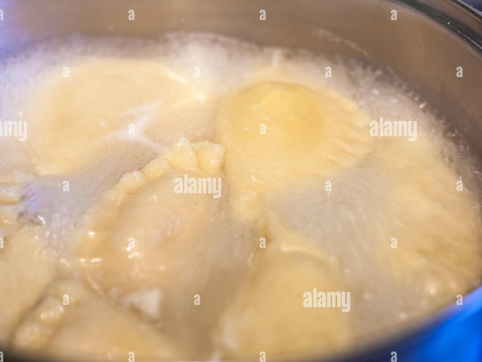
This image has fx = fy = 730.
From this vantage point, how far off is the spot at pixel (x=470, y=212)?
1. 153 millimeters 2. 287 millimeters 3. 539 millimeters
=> 2
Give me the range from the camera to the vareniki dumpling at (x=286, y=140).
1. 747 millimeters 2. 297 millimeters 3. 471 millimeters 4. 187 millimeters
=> 2
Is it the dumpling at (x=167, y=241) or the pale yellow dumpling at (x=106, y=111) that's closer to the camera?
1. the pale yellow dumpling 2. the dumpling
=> 2
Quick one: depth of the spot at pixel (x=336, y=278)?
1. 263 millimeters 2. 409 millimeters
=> 1
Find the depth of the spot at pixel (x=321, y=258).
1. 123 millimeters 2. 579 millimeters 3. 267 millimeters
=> 3
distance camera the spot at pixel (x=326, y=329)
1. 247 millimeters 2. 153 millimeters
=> 1
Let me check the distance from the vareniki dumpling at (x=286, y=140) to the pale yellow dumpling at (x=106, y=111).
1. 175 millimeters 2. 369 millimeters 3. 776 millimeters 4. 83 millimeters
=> 4
